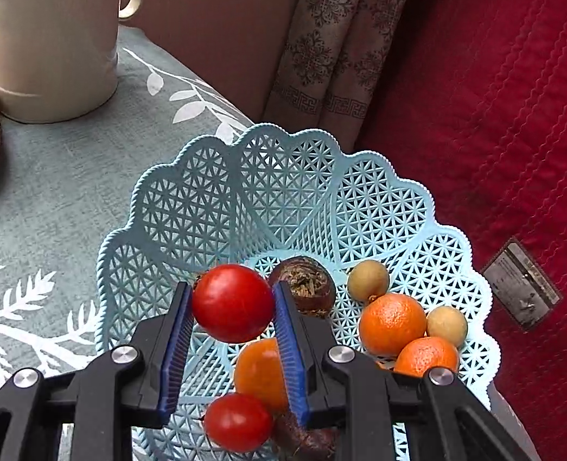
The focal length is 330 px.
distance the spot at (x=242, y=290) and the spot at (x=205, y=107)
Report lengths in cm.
21.2 centimeters
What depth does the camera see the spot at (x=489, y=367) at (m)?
0.152 meters
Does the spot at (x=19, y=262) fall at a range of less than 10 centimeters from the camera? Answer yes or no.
no
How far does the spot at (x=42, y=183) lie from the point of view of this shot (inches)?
7.0 inches
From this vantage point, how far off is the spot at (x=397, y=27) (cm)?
76.0 centimeters
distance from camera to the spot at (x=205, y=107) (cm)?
27.2 centimeters
